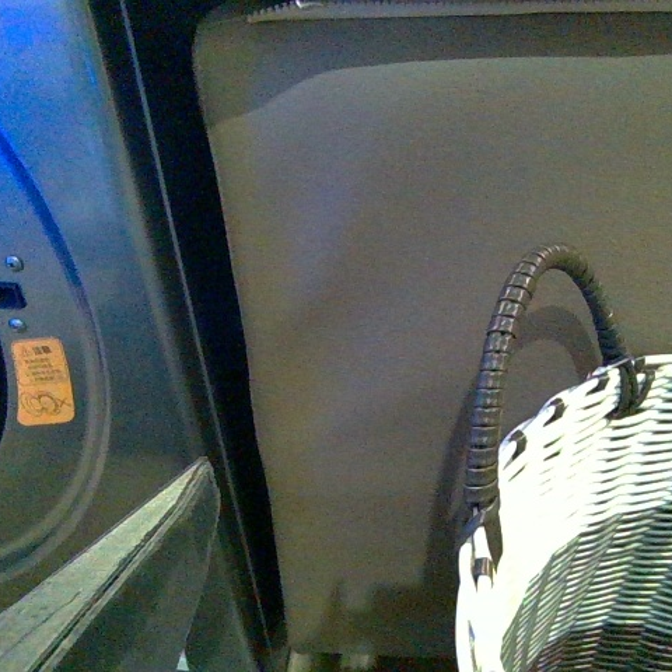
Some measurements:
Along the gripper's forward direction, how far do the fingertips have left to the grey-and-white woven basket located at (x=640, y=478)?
~6.8 in.
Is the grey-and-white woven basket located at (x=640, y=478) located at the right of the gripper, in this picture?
Yes.
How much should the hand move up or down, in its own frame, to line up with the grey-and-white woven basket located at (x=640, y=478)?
6.7 in down.
